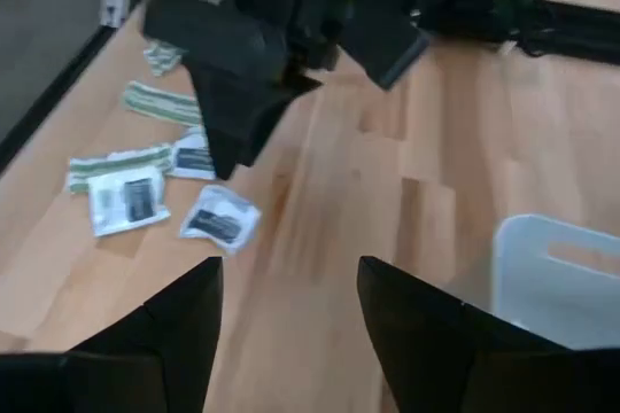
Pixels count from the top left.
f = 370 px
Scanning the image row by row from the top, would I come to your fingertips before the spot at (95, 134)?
No.

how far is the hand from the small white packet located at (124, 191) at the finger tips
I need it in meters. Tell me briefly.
roughly 0.217 m

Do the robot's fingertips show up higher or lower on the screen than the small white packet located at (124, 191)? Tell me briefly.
In the photo, the robot's fingertips appear lower than the small white packet located at (124, 191).

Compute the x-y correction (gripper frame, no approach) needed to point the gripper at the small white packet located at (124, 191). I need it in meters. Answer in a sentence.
Move the gripper 0.117 m left and 0.034 m down.

